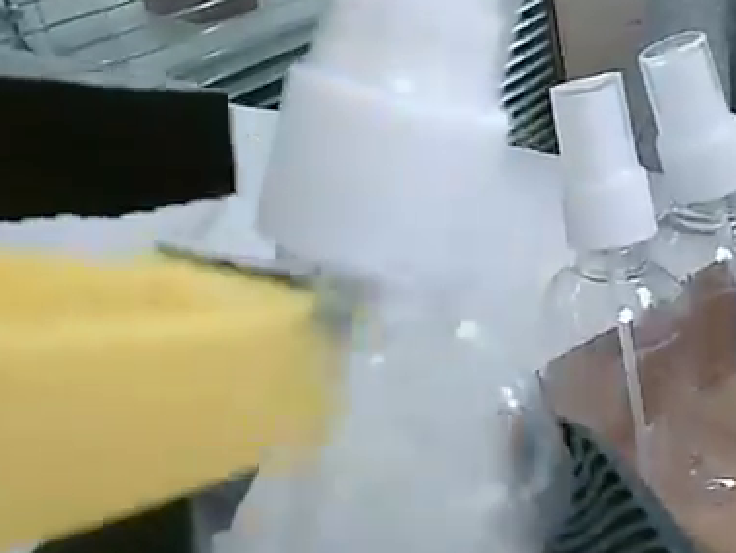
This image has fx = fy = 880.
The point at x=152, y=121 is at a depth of 3.9 inches.
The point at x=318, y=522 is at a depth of 3.7 inches.
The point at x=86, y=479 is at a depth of 2.9 inches.
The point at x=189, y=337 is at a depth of 3.1 inches.
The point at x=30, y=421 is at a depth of 2.7 inches.
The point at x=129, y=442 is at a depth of 3.0 inches.
